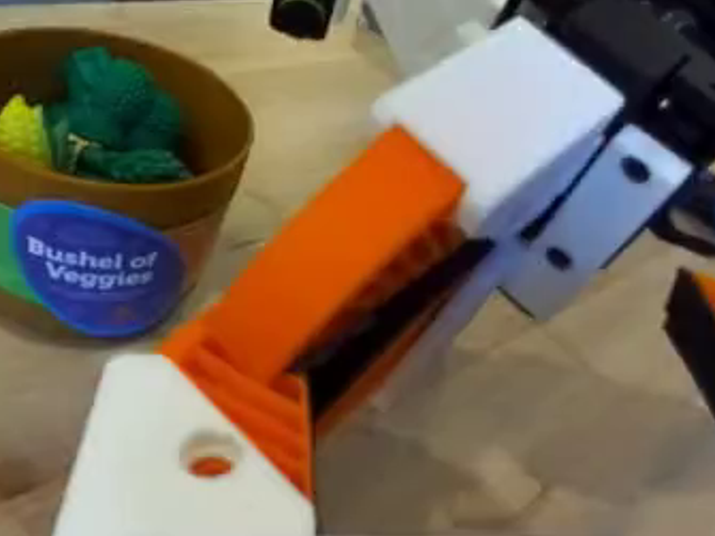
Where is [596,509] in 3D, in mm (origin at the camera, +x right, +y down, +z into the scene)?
(115, 116, 382)

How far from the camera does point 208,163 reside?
39.6 cm

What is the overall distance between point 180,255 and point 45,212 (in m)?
0.063

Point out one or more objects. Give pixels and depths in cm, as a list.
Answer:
- holder [99, 268]: 31.9 cm

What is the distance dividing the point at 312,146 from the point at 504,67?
419mm

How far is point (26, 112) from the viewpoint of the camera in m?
0.306

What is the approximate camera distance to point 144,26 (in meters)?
0.645

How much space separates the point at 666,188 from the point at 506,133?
0.065 metres

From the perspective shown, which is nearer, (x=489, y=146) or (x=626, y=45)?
(x=489, y=146)

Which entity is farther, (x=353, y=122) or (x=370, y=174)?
(x=353, y=122)

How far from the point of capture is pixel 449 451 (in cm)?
37.9

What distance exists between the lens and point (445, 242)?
0.140 metres

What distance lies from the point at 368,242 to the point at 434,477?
261 mm

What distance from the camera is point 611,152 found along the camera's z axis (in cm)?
19.0

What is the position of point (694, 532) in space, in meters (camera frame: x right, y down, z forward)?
(0.164, 0.129, 0.390)

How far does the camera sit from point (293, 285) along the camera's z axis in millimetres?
121

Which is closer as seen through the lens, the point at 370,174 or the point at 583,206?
the point at 370,174

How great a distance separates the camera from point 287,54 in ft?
2.268
